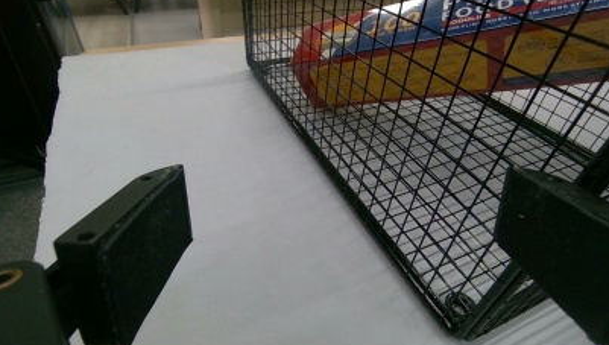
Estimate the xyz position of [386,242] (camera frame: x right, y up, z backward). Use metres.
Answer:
(0.048, -0.041, -0.193)

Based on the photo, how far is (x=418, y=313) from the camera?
0.17 m

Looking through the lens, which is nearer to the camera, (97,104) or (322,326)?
(322,326)

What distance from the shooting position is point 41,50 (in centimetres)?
116.2

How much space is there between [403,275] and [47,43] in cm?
148.6

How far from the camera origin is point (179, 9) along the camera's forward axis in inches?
99.33

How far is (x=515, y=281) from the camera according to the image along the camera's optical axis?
0.409ft

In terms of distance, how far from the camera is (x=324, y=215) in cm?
21.5

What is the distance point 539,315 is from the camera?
0.17m

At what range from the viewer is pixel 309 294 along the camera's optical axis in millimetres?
172

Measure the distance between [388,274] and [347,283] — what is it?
2.4cm

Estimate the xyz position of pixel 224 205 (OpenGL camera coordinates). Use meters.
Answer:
(-0.053, -0.022, -0.218)

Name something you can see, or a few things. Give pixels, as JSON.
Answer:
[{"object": "basket", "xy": [412, 166]}]

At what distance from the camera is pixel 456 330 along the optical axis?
0.15 m

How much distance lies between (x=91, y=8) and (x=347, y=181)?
10.041 ft

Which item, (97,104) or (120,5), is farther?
(120,5)

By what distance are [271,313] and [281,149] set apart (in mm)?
135

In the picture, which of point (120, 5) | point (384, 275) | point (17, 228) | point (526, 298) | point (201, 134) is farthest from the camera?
point (120, 5)
